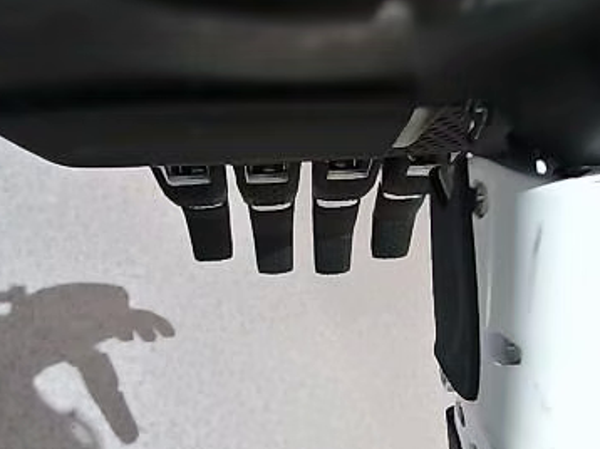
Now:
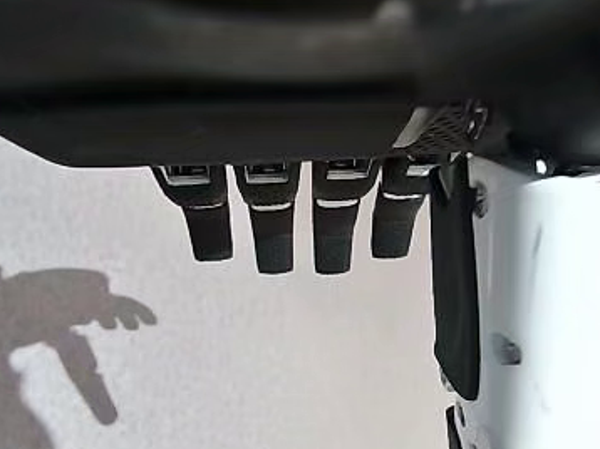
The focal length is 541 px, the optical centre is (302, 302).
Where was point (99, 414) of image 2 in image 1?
[121, 425]
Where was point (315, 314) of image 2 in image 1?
[338, 317]
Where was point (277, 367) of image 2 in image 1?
[301, 373]
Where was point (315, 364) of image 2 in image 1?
[340, 369]
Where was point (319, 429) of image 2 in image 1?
[347, 436]
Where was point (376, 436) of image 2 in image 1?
[405, 442]
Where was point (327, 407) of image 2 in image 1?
[354, 413]
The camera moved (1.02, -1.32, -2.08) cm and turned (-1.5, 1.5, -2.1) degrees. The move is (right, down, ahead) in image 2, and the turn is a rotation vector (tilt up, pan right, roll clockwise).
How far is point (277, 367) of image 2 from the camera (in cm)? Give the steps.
Same point in image 1: (301, 373)
Lens distortion: small
Without the rotation = (301, 373) rotated by (1.5, -1.5, 2.1) degrees = (285, 358)
Disparity in y = 358 − 367 = -9 px, too small to triangulate
Estimated depth ≈ 68.8 cm
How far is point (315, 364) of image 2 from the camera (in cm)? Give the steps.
Same point in image 1: (340, 369)
Lens distortion: small
Without the rotation = (340, 369) rotated by (1.5, -1.5, 2.1) degrees = (323, 356)
Disparity in x = 323 − 315 = 8 px, too small to triangulate
Estimated depth ≈ 72.7 cm
